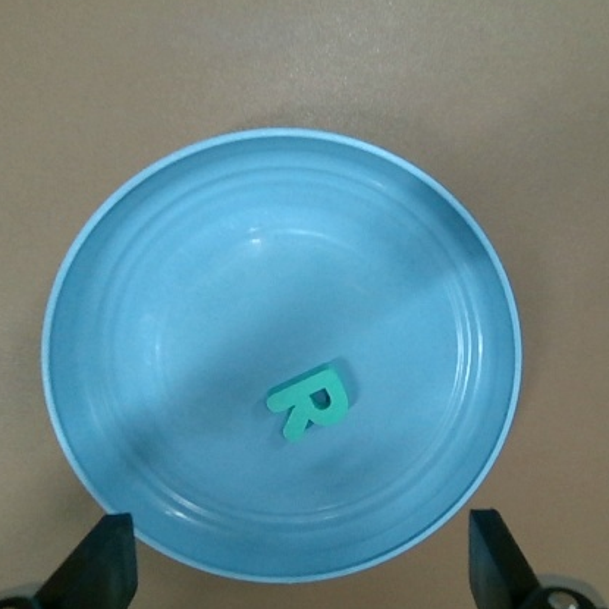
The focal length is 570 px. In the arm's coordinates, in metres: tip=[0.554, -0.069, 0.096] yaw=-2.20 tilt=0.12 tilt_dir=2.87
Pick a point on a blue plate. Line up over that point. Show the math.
Blue plate: at (281, 361)
Spot straight below the gripper: (305, 401)
Error right in the picture ≈ -0.011 m
Error up in the picture ≈ 0.015 m
Picture right, in the arm's axes = (cos(yaw), sin(yaw)) = (cos(-2.20), sin(-2.20)) = (-0.589, -0.808)
Picture up, in the arm's axes = (-sin(yaw), cos(yaw)) = (0.808, -0.589)
Move = error right · picture right + error up · picture up = -0.011 · (-0.589, -0.808) + 0.015 · (0.808, -0.589) = (0.019, 0.000) m
Target = tip + move = (0.554, -0.069) + (0.019, 0.000) = (0.573, -0.069) m
Length of the move = √(0.019² + 0.000²) = 0.019 m
Lined up before moving (within 0.02 m)? 0.019 < 0.02, so yes
